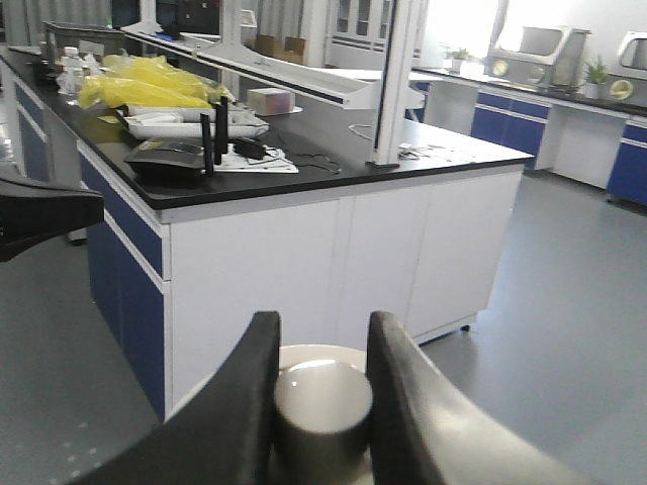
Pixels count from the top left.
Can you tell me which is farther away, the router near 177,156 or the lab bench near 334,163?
the lab bench
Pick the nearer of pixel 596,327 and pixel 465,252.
pixel 465,252
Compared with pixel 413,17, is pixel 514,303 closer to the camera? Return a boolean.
false
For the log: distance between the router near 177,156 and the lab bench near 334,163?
roughly 0.48m
